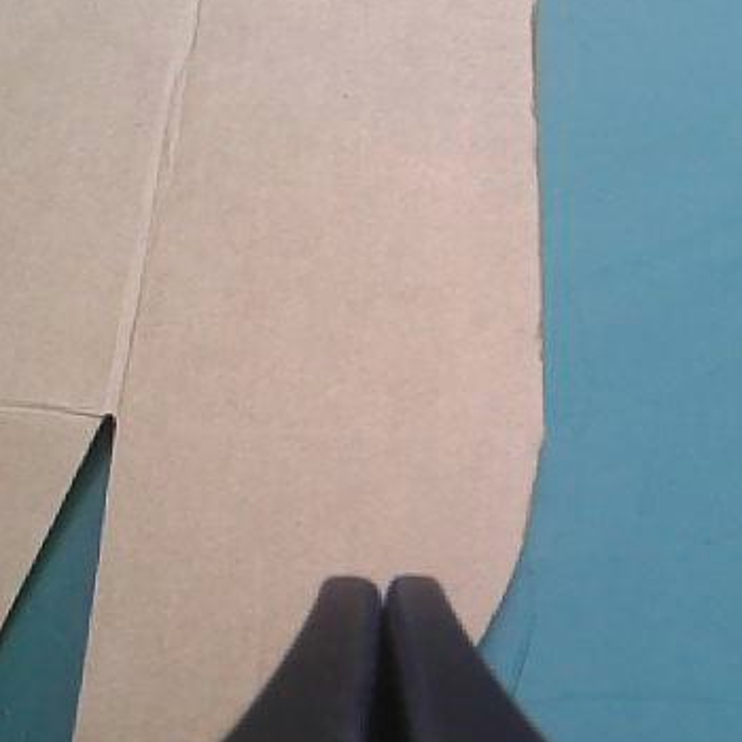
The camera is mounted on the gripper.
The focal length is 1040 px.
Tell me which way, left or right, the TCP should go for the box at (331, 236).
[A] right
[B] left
B
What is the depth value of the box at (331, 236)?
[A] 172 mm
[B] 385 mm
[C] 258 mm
C
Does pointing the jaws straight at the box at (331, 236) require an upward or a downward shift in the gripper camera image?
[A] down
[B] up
B
